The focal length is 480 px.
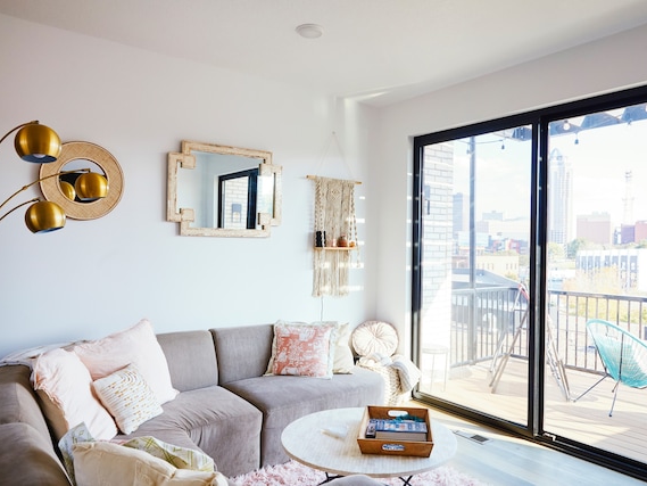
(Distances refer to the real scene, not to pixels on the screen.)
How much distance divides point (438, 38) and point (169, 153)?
1936 millimetres

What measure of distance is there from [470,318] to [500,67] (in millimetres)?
1950

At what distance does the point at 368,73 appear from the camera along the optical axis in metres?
3.66

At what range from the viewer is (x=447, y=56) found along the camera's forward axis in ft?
10.8

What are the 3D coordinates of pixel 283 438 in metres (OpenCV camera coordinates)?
(-0.19, 0.93, 2.27)

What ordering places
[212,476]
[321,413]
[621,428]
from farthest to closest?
1. [621,428]
2. [321,413]
3. [212,476]

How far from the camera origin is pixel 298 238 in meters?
4.00

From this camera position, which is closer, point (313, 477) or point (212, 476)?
point (212, 476)

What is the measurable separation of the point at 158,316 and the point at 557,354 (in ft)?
9.16

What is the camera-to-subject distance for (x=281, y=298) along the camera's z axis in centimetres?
390

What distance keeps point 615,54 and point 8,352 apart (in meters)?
4.03

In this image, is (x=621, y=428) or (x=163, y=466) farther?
(x=621, y=428)

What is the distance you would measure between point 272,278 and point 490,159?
1.98m

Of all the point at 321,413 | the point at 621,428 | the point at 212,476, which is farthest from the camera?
the point at 621,428

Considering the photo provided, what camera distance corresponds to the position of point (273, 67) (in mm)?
3548

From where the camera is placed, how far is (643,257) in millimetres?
2891

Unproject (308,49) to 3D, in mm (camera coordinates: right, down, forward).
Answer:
(-100, -1303, 3201)

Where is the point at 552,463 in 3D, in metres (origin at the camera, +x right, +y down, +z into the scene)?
(1.44, 1.39, 3.00)

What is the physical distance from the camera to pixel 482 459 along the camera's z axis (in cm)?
306

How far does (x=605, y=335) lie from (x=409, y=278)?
5.32ft

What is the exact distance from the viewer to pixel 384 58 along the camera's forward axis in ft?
11.0

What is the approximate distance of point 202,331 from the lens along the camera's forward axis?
332 centimetres

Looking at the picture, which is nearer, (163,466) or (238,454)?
(163,466)
